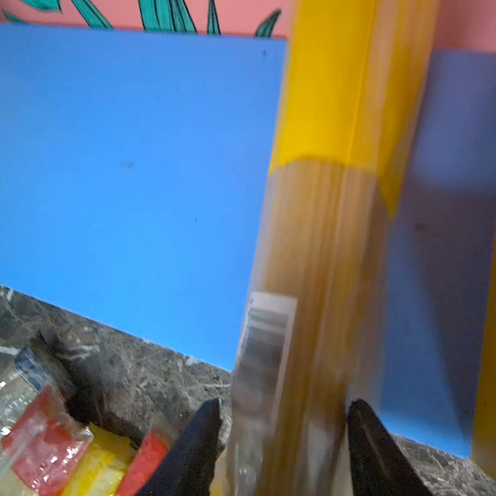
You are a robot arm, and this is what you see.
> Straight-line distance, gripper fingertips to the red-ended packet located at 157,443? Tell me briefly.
The distance from the fingertips to the red-ended packet located at 157,443 is 20.9 centimeters.
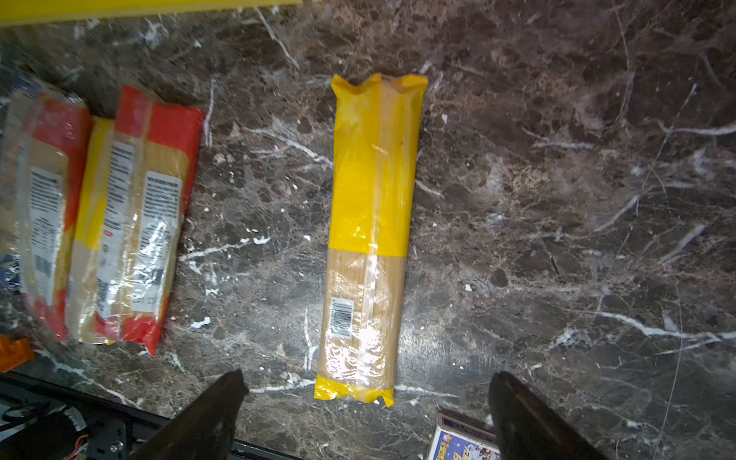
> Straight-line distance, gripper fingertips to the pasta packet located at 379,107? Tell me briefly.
The distance from the fingertips to the pasta packet located at 379,107 is 21.1 centimeters.
